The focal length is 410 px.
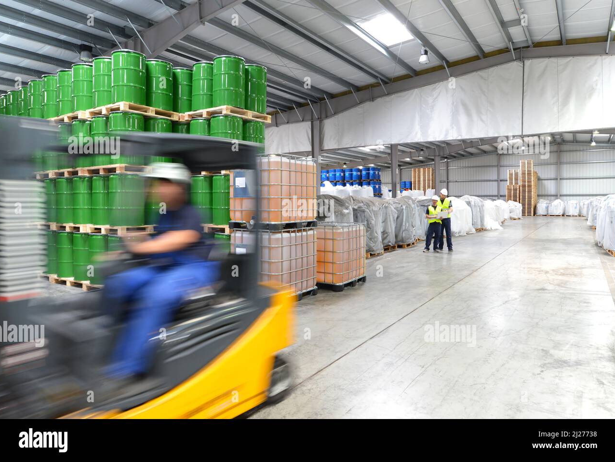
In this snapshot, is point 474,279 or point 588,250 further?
point 588,250

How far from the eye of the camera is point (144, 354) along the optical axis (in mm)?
2259

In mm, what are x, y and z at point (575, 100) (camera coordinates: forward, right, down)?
(12248, 8071, -3922)

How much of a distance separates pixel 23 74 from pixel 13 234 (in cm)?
1193

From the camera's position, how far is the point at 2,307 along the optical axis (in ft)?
6.61

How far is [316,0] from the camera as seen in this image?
945 cm

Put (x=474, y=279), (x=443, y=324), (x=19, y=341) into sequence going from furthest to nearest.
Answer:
1. (x=474, y=279)
2. (x=443, y=324)
3. (x=19, y=341)

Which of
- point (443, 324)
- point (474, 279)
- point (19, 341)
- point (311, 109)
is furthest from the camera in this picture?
point (311, 109)

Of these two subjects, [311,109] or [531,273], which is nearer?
[531,273]

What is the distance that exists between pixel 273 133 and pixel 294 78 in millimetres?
4893

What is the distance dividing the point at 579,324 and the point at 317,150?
43.6ft

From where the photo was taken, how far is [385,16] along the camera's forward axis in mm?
10568

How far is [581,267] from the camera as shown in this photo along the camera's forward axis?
8.95m

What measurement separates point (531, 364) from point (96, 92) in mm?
6771

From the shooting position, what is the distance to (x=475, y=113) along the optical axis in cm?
1363

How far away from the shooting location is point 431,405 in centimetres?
309

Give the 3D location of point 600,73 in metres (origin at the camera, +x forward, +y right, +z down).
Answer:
(11.94, 8.62, -4.62)

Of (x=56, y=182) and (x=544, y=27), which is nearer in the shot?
(x=56, y=182)

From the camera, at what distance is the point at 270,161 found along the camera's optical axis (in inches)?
224

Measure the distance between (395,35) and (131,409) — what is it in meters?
12.1

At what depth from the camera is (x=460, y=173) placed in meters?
34.4

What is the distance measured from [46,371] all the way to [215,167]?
176 cm

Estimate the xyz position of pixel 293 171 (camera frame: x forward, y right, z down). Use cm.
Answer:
(603, -20, -89)
